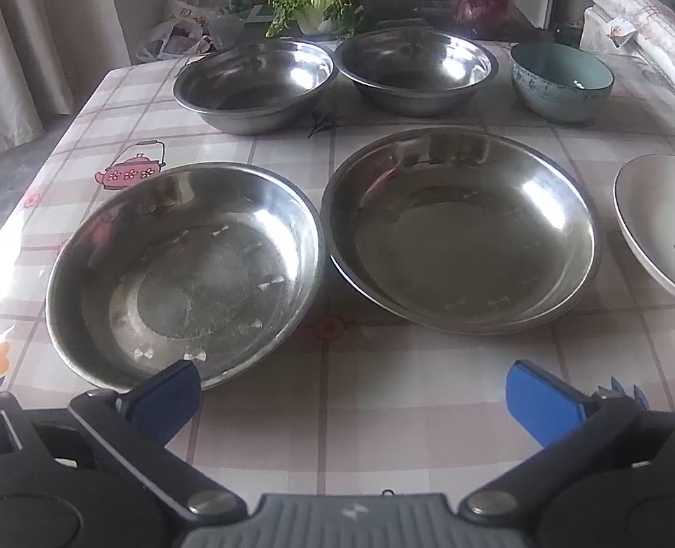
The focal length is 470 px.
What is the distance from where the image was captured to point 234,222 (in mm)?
346

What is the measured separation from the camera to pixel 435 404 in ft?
0.843

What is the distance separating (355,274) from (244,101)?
28.1 centimetres

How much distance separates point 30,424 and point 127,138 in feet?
1.467

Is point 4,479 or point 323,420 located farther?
point 323,420

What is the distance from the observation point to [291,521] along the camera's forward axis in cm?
5.8

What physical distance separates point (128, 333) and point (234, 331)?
0.251ft

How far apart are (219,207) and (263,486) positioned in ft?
0.681

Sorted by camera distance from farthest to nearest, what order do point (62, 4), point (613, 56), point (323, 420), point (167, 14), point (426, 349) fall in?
point (167, 14)
point (62, 4)
point (613, 56)
point (426, 349)
point (323, 420)

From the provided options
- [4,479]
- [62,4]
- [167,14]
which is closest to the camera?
[4,479]

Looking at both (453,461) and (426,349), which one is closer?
(453,461)

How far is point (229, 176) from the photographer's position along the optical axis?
1.130 feet

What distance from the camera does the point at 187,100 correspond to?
0.425 metres

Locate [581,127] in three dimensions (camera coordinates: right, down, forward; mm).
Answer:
(251, -150, 426)

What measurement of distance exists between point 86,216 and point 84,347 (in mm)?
160

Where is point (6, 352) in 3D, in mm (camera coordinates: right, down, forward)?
(-247, 61, 288)

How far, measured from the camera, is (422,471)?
0.233m

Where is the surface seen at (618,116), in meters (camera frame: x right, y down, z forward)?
(0.312, -0.173, 0.440)

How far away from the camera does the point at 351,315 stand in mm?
300

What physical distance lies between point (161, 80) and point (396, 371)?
47.5cm

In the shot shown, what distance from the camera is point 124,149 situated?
440 millimetres

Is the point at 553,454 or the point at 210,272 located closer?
the point at 553,454

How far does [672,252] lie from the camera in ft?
0.995
